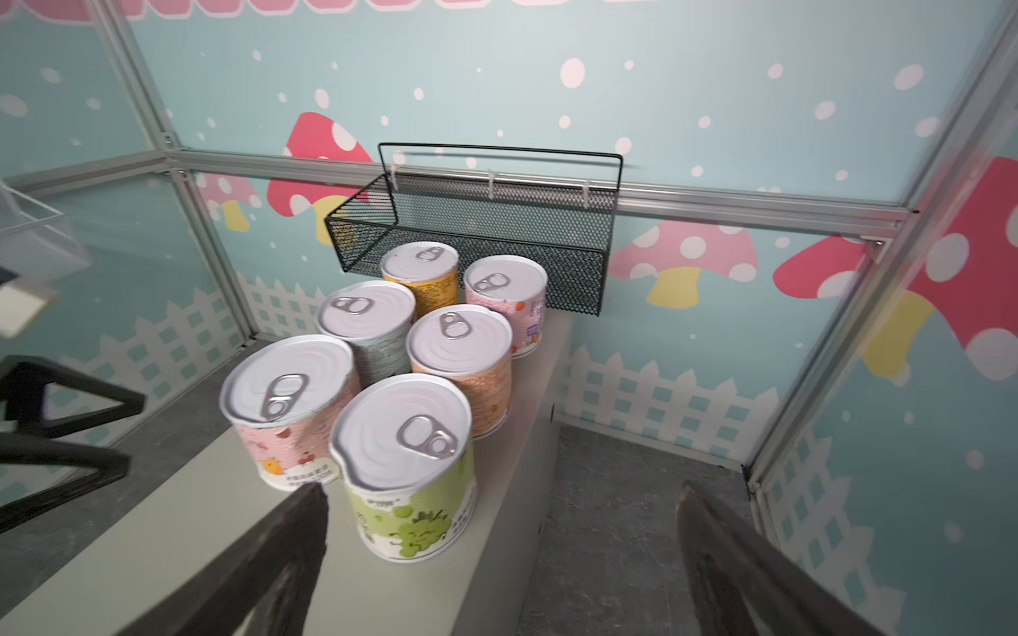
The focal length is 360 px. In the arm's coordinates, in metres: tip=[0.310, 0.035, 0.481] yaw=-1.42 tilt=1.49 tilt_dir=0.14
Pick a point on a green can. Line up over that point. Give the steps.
Green can: at (410, 468)
Where the gripper would land: (494, 620)
Error right in the image ≈ -0.042 m
Error up in the image ≈ 0.057 m
Image right, in the arm's axes = (cos(yaw), sin(yaw)) = (cos(-1.42), sin(-1.42)) = (0.150, -0.989)
Image up, in the arm's axes = (-sin(yaw), cos(yaw)) = (0.989, 0.150)
Move = error right · image right + error up · image up = -0.042 · (0.150, -0.989) + 0.057 · (0.989, 0.150) = (0.050, 0.050) m
Target = tip + move = (0.310, 0.035) + (0.050, 0.050) = (0.360, 0.085) m
Distance to move = √(0.050² + 0.050²) = 0.071 m
Lined up before moving (within 0.02 m)? 0.071 ≥ 0.02, so no
